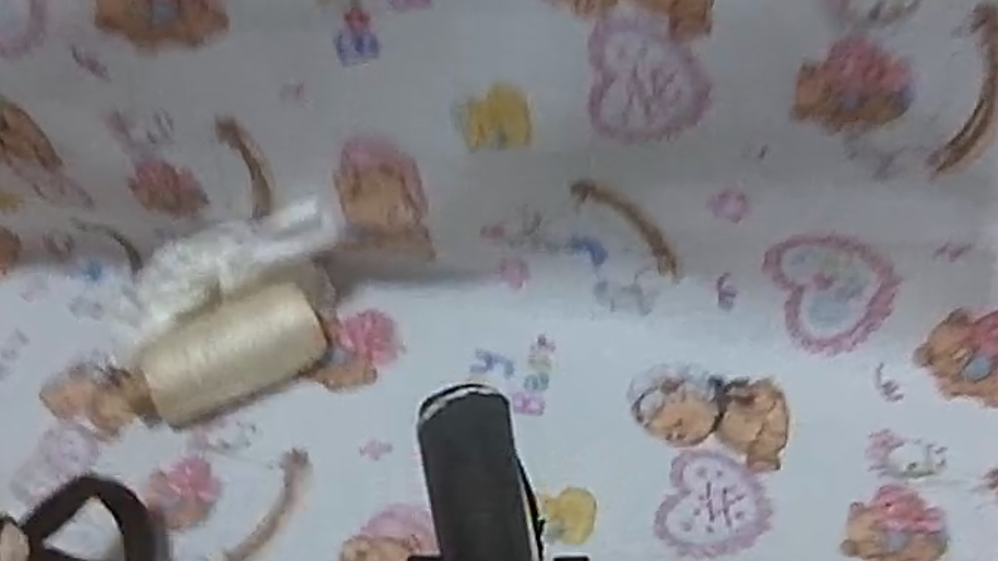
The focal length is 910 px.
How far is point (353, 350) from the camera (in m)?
0.241
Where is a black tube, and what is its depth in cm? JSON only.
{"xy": [484, 536], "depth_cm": 13.0}
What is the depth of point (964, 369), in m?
0.207
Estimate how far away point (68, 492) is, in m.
0.195
